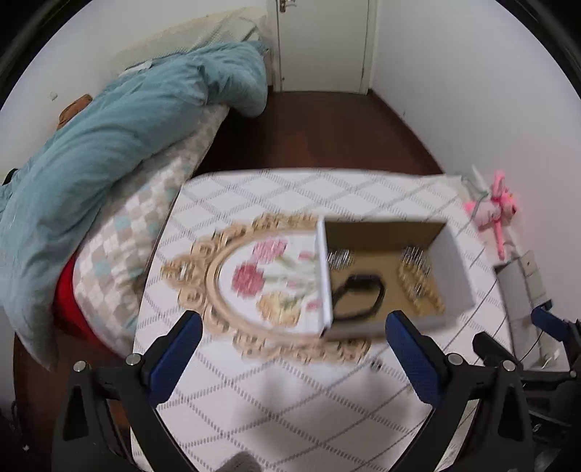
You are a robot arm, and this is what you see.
farther item, the spot at pixel <189, 211> vs the oval tray at <225, 276>: The spot at pixel <189, 211>
proximity winner the spot at pixel <312, 250> vs the spot at pixel <325, 110>: The spot at pixel <312, 250>
the bed at <120, 254> → the oval tray at <225, 276> length: 19.3 centimetres
range to the spot at pixel <318, 266>: 24.0 centimetres
viewer distance to the bed at <120, 254>: 28.2 centimetres
the spot at pixel <326, 434> depth value: 17.7 centimetres
distance camera to the spot at pixel <193, 210>: 35.1 centimetres
